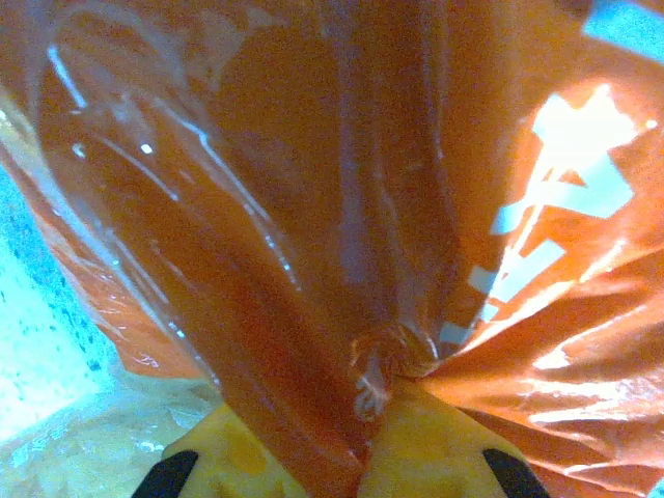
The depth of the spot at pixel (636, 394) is 105 mm.
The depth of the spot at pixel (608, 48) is 91 mm.
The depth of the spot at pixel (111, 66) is 114 mm.
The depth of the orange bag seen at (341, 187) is 106 mm.
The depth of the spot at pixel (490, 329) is 106 mm.
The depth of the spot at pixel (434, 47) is 99 mm.
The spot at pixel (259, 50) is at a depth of 107 mm.
